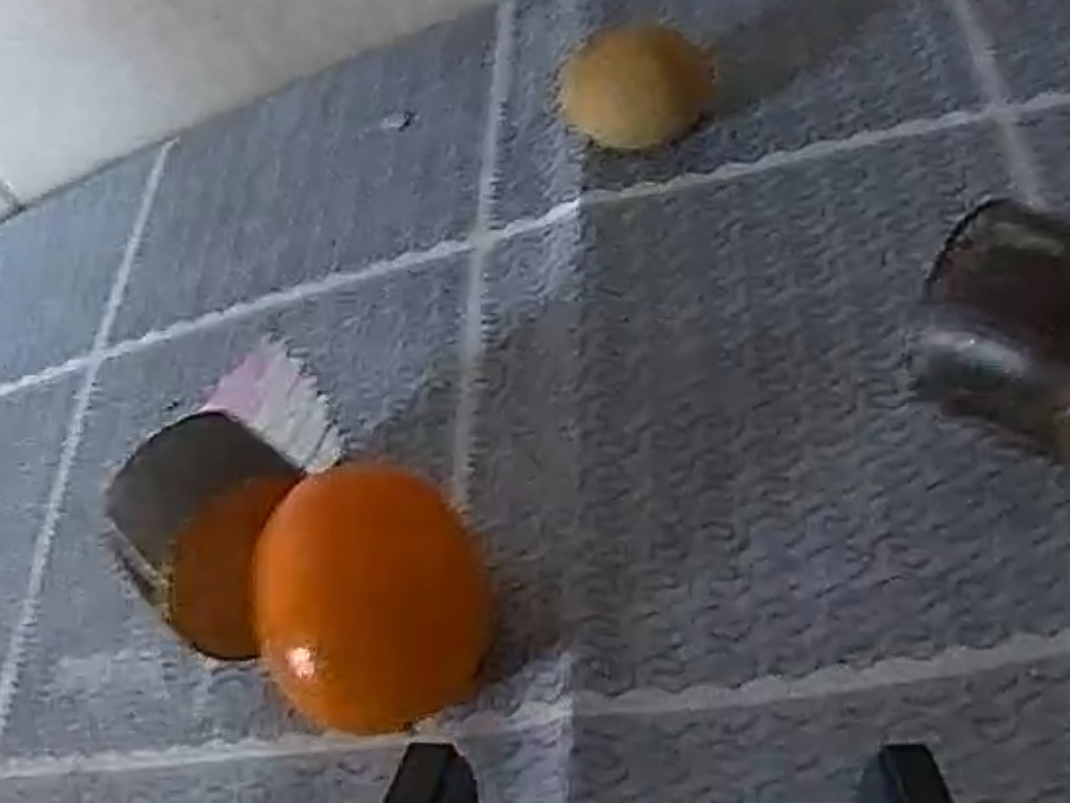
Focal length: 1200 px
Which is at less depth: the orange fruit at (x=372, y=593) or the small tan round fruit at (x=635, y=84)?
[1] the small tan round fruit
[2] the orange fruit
2

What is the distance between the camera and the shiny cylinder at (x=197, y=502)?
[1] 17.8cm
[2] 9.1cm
1

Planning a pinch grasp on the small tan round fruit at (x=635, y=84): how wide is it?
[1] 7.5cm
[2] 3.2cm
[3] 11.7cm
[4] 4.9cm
2

